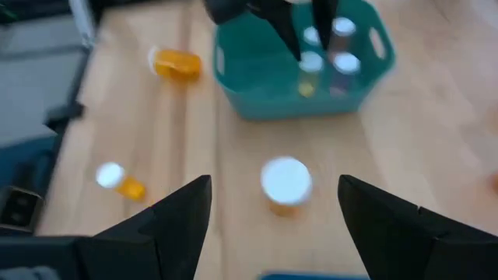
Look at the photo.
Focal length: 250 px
(1) is the orange bottle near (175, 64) farther than 65 centimetres from the gripper fingertips, measured straight-line? Answer in JSON.
Solution: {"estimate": false}
(2) Given a maximum fingertip travel of 23 centimetres, is the white cap near (285, 177) within reach of the gripper? Answer in JSON.
Solution: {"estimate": true}
